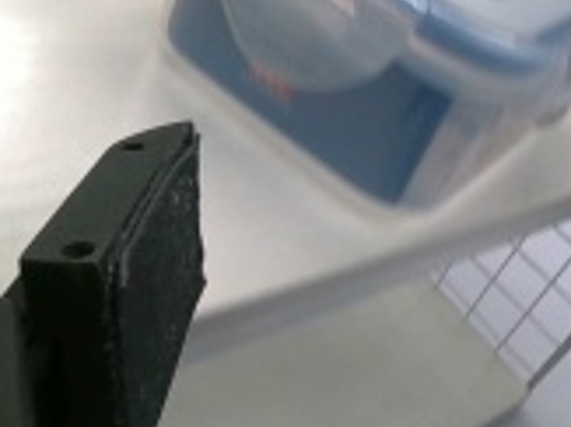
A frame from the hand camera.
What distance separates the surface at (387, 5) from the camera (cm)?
14.1 cm
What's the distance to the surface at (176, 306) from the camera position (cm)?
9.5 cm
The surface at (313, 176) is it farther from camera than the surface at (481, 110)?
yes
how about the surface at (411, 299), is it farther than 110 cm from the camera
no
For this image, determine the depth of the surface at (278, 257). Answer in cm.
15.6 cm
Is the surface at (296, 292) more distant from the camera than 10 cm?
yes
